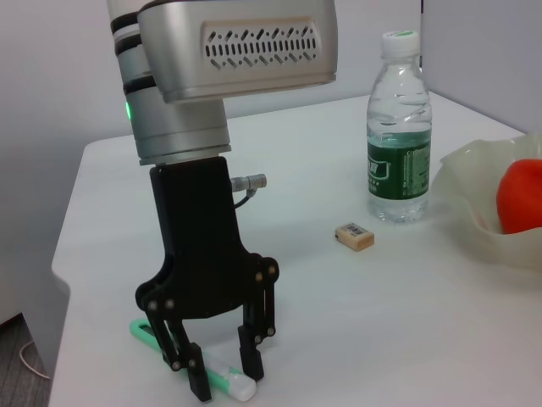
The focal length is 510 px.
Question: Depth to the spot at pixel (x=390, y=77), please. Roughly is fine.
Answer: In camera coordinates, the spot at pixel (x=390, y=77) has a depth of 46 centimetres.

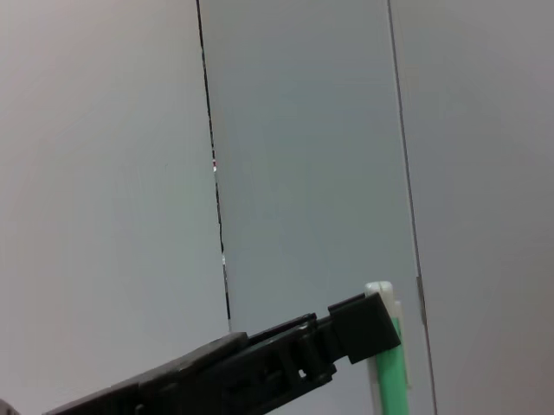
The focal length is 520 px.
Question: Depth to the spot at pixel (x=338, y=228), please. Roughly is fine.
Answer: In camera coordinates, the spot at pixel (x=338, y=228) has a depth of 60 centimetres.

